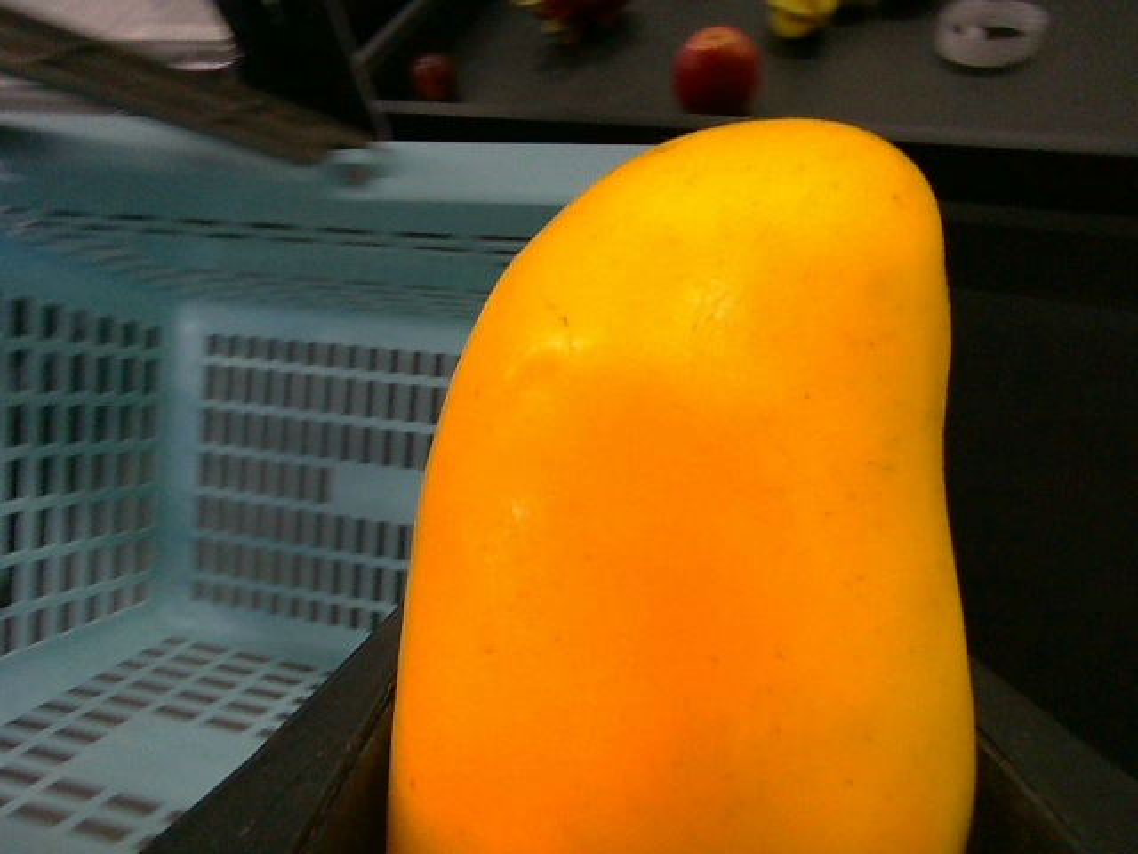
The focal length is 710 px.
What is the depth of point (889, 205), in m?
0.066
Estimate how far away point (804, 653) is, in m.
0.060
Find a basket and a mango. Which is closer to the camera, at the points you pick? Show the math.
Basket: at (235, 328), depth ≈ 40.9 cm
Mango: at (685, 627), depth ≈ 6.1 cm
Depths: 6.1 < 40.9
Closer to the camera: mango
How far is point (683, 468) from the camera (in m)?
0.062
